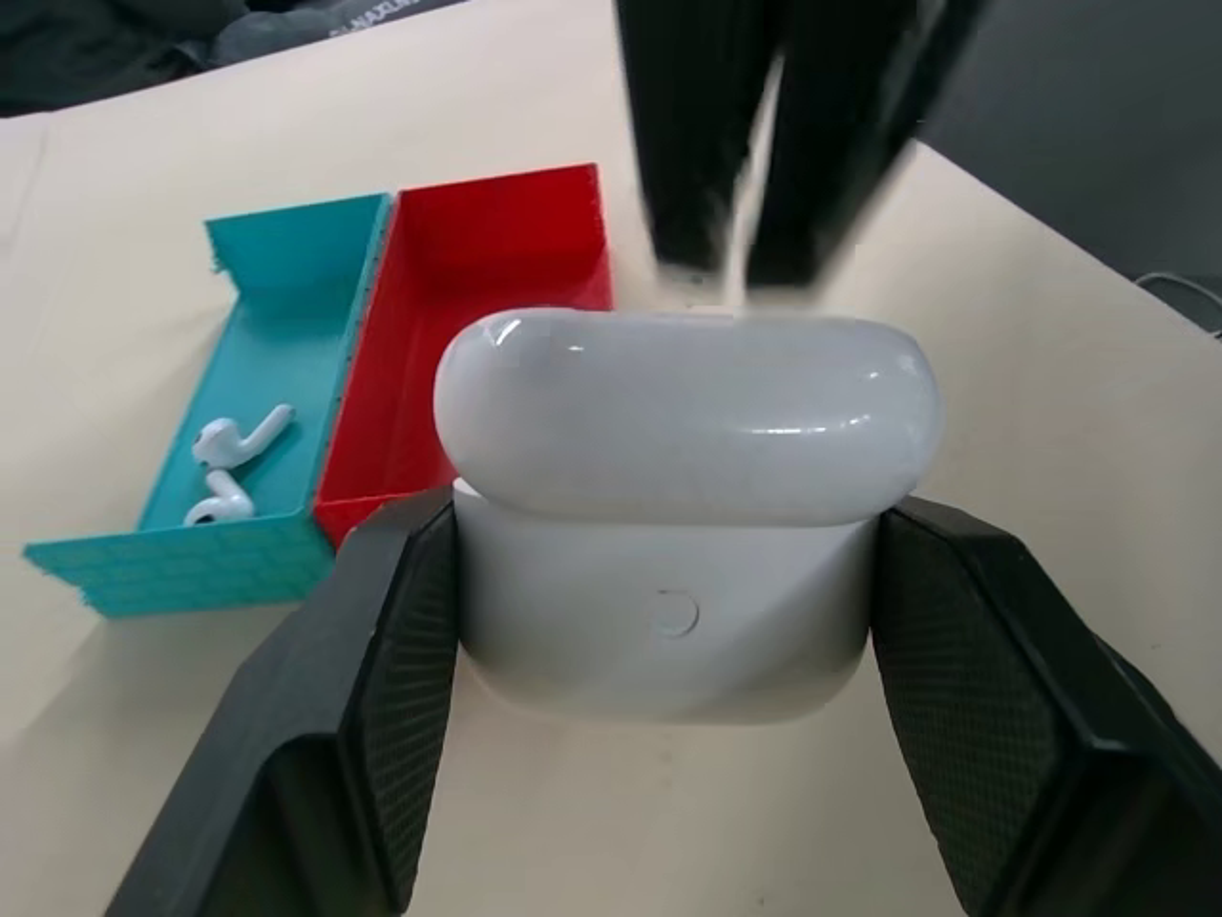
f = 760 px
[request] What's the case's width?
[reply] 4.8 centimeters
[request] Between the case and the teal tray, what's closest to the camera?
[reply] The case
[request] Roughly how far is the teal tray from the case in the actual scene?
[reply] 33.2 centimeters
